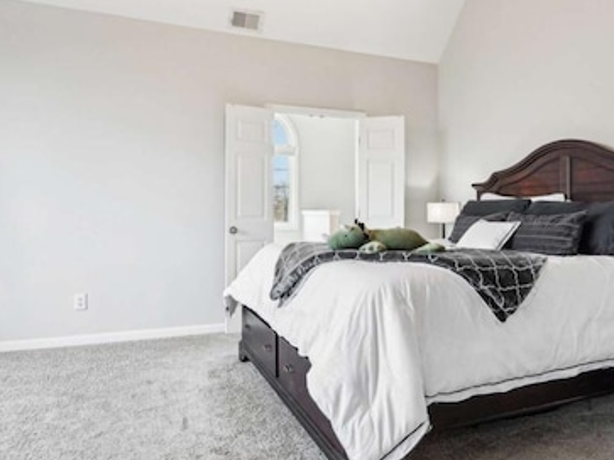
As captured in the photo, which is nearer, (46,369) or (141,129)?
(46,369)

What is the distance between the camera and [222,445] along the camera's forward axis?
2455 mm

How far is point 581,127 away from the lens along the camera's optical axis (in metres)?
3.59

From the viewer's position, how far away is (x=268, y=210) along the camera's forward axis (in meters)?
4.80

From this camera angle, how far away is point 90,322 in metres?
4.45

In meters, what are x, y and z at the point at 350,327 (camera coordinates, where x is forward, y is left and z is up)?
(1.92, -0.17, -0.35)

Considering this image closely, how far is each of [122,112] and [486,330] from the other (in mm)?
3528

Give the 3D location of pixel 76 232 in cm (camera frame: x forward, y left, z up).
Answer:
(439, 182, -1)

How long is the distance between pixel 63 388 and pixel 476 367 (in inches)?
98.8

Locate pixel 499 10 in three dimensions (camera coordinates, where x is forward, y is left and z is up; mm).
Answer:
(4380, -1707, 1937)

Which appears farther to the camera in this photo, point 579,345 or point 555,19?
point 555,19

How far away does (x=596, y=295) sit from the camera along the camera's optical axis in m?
2.36

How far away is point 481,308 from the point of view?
82.7 inches

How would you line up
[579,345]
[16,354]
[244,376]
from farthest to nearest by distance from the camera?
[16,354], [244,376], [579,345]

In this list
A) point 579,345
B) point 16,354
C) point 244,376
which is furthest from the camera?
point 16,354

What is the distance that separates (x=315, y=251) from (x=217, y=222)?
220 centimetres

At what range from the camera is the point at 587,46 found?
350 cm

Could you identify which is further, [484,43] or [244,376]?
[484,43]

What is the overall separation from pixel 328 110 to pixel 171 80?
144 centimetres

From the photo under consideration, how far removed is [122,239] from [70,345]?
92 cm

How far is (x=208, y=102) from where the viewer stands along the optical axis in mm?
4664

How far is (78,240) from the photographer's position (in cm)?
440

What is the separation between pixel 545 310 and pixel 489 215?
4.86 feet
